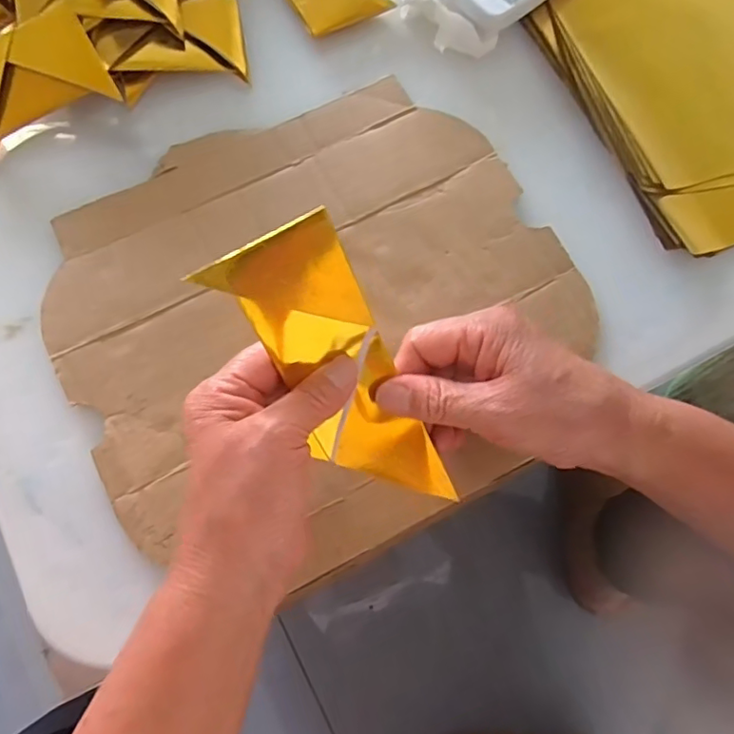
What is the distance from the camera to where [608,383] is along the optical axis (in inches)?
10.26

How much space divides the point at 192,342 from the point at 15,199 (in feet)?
0.525

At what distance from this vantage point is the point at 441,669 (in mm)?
703

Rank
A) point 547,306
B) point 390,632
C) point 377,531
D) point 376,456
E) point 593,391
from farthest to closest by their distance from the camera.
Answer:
point 390,632 → point 547,306 → point 377,531 → point 376,456 → point 593,391

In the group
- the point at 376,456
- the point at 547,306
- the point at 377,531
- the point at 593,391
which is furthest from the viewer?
the point at 547,306

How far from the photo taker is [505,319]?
0.267 meters

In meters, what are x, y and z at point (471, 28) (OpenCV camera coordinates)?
(0.073, -0.238, 0.400)

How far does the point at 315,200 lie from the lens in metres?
0.368

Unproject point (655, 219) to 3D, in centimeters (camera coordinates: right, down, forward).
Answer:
(18.6, -9.6, 37.5)

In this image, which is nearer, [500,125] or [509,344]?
[509,344]

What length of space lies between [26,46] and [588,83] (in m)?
0.379

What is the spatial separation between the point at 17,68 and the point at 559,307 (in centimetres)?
38.0

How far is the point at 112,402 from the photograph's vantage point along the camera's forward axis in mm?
329

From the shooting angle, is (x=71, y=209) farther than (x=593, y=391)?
Yes

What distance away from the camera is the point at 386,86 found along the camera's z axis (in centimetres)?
40.2

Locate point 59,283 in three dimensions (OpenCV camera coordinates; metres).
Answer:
(-0.191, -0.052, 0.339)

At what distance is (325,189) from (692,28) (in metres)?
0.303

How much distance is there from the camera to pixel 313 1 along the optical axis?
40.9 cm

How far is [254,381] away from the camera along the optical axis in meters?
0.254

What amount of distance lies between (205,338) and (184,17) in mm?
234

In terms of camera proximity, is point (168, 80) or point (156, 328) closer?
point (156, 328)

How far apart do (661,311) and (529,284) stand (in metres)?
0.083

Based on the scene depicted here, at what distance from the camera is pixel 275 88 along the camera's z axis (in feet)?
1.315
